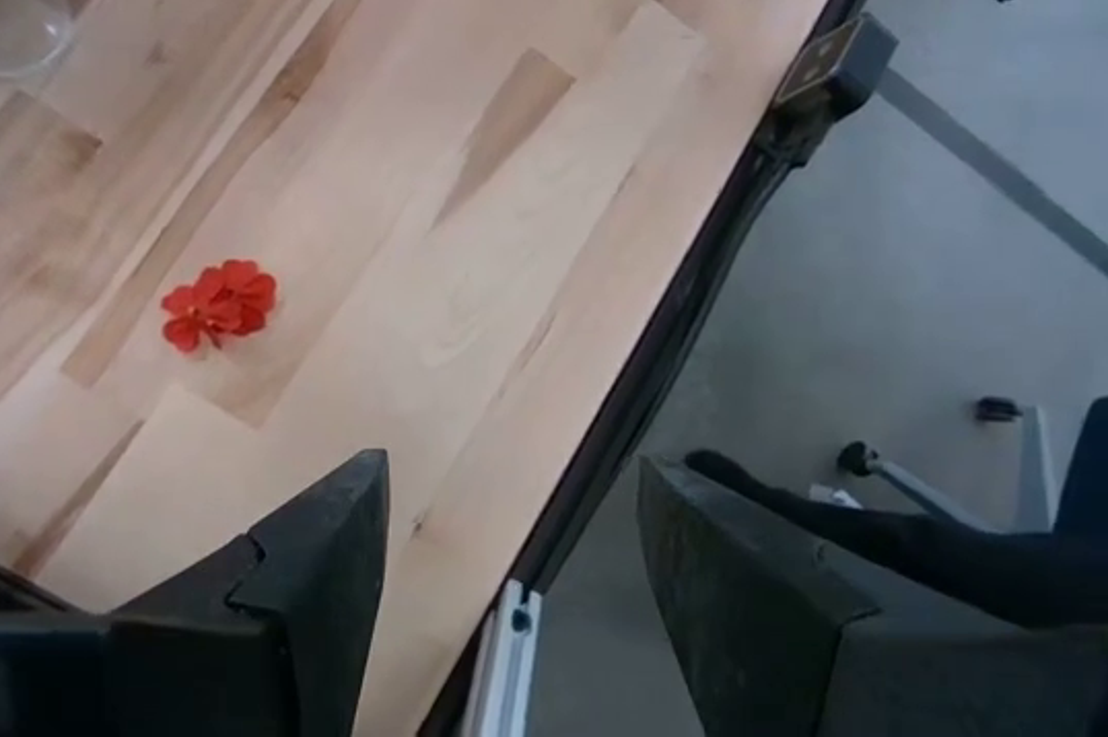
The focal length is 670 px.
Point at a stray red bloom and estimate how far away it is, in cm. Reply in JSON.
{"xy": [221, 305], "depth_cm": 30.4}
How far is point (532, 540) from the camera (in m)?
0.339
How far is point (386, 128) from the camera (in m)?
0.336
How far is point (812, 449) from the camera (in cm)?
132.1
